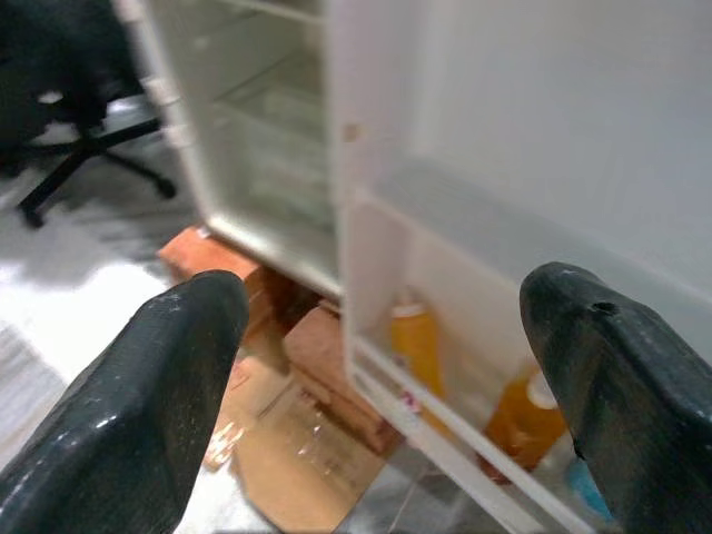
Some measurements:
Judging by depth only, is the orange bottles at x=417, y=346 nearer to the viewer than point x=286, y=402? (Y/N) Y.
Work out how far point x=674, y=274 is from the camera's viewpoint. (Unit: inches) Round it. 11 in.
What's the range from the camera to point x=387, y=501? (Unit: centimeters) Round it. 78 cm.
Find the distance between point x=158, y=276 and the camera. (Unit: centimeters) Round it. 111 cm.
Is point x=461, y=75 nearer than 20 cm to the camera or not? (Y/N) N.
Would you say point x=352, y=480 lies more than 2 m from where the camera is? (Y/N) N.
